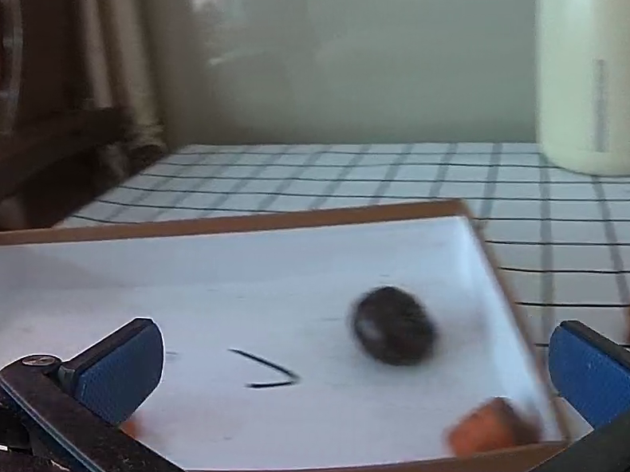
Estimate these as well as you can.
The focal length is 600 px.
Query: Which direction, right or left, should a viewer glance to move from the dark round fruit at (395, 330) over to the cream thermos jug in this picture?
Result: right
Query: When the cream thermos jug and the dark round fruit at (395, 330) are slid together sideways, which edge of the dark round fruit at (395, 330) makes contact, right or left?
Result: right
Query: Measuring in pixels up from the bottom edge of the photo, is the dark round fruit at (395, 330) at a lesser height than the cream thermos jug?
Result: yes
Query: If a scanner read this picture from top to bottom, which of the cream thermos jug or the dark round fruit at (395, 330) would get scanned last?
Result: the dark round fruit
